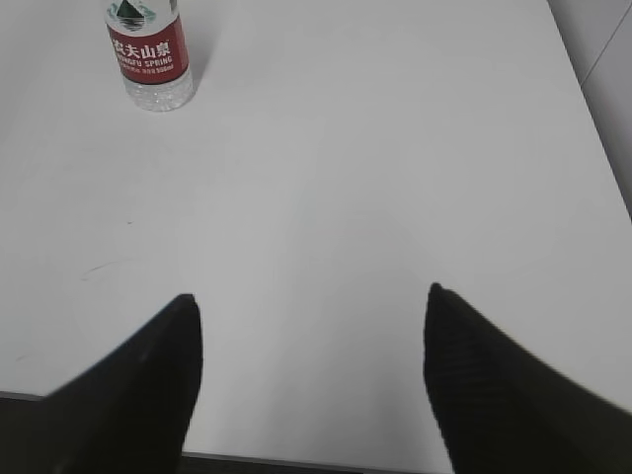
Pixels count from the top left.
1. At which pixel can you see the bottle, and how far away, in meters? Answer in JSON.
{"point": [146, 54], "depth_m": 0.434}
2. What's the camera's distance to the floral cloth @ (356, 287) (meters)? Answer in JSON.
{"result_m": null}
3. Can you estimate how far point (349, 177) is from point (305, 333) (meters)? Answer in JSON.
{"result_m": 0.158}
